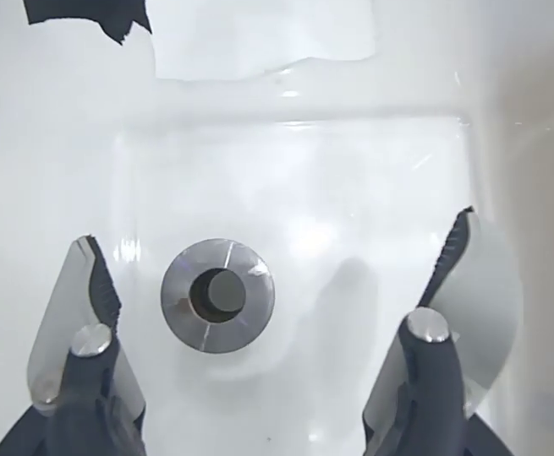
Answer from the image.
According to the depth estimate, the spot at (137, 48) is 132 mm from the camera.
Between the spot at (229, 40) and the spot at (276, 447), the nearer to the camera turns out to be the spot at (229, 40).
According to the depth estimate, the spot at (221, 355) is 181 mm from the camera.
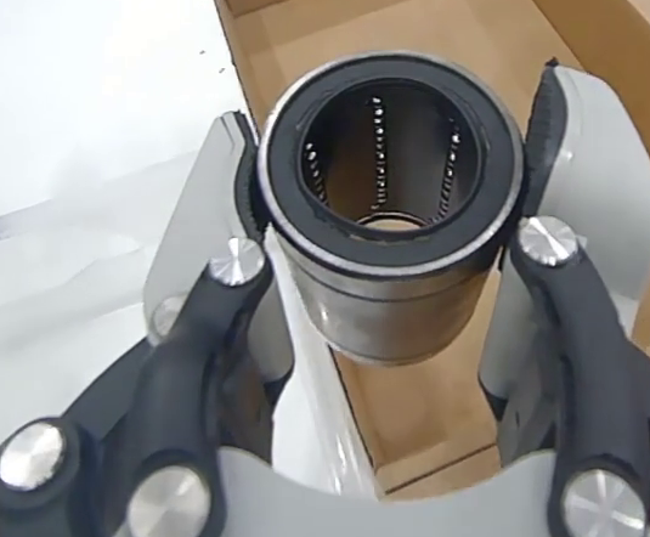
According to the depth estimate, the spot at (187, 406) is 78 mm from the camera.
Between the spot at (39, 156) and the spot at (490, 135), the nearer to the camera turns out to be the spot at (490, 135).
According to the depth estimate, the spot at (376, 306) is 115 mm from the camera.
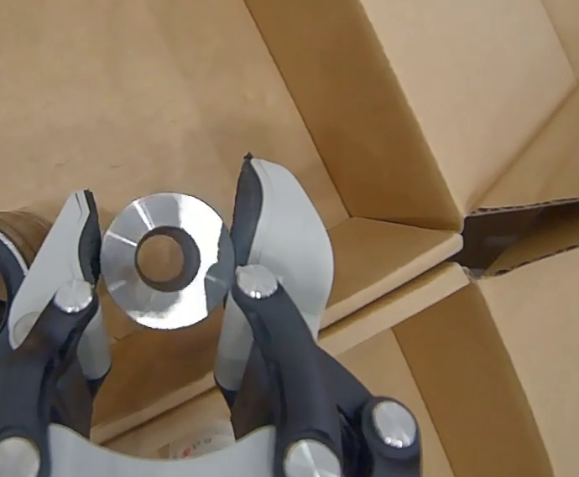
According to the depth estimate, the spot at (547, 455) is 175 mm from the camera.
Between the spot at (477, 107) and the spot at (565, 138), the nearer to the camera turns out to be the spot at (477, 107).
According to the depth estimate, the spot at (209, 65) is 182 mm from the camera.
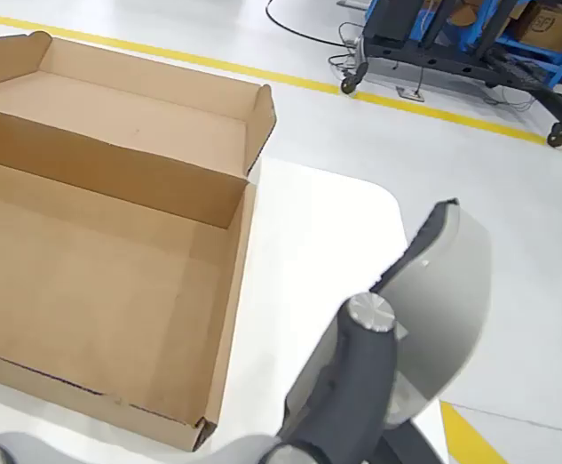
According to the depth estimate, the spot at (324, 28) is 2627 mm from the camera.
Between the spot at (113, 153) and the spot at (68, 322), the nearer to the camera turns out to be the spot at (68, 322).
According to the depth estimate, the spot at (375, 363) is 87 mm from the camera.
